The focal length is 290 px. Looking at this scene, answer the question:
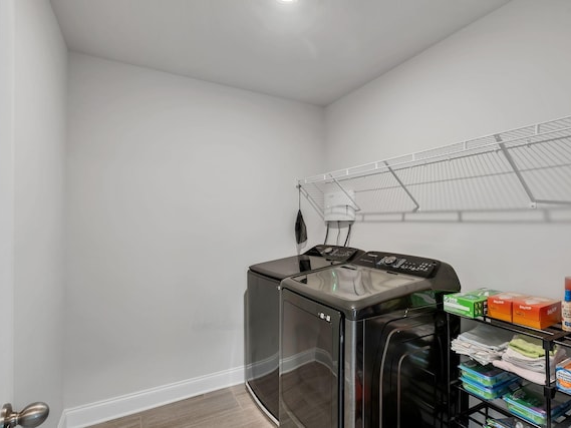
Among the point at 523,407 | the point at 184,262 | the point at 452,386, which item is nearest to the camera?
the point at 523,407

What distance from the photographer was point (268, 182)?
269 cm

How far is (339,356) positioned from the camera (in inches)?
53.1

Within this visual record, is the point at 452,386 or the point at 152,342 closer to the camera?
the point at 452,386

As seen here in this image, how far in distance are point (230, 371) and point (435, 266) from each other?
1853 millimetres

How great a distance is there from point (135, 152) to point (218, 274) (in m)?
1.13

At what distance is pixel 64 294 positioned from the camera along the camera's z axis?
193 cm

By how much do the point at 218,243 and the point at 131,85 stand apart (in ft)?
4.44

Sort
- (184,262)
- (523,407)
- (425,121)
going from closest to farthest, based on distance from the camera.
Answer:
(523,407), (425,121), (184,262)

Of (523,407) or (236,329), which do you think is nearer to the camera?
(523,407)

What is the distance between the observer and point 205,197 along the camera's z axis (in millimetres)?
2407

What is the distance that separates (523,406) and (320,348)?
2.87 ft

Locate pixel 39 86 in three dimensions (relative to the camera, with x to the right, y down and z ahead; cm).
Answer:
(-114, -59, 136)

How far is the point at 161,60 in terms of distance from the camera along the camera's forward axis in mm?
2109

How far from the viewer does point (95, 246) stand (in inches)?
80.2

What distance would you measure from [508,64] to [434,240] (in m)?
1.04

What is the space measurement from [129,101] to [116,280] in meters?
1.30

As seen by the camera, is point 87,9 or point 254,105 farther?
point 254,105

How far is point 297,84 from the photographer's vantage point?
98.0 inches

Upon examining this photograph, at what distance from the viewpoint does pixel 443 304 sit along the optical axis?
156cm

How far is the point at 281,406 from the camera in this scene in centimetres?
181

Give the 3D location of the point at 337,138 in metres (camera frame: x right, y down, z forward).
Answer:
(0.50, -0.72, 2.83)

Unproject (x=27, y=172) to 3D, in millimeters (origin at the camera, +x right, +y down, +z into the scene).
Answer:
(-1081, -172, 1223)
